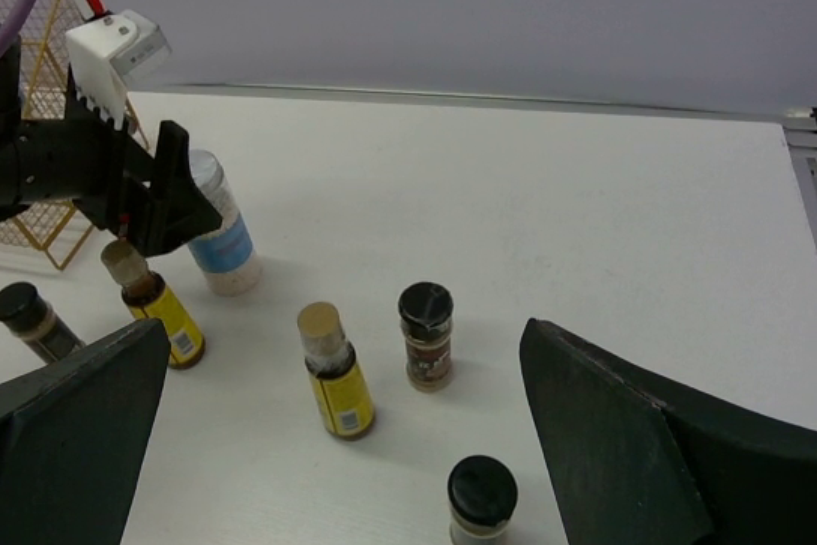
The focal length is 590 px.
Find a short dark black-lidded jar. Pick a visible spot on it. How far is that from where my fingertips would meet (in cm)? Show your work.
Where the fingertips would meet: pixel (340, 329), depth: about 14.9 cm
Short dark black-lidded jar: pixel (484, 490), depth: about 34.6 cm
Ahead = object depth - fingertip depth = 34.6 - 14.9 = 19.7 cm
Right of the fingertips: about 8.5 cm
Down from the fingertips: about 12.2 cm
Total distance = sqrt(ahead^2 + right^2 + down^2) = sqrt(19.7^2 + 8.5^2 + 12.2^2) = 24.7 cm
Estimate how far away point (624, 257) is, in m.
0.560
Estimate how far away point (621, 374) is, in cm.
10.0
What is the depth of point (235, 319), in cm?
58.1
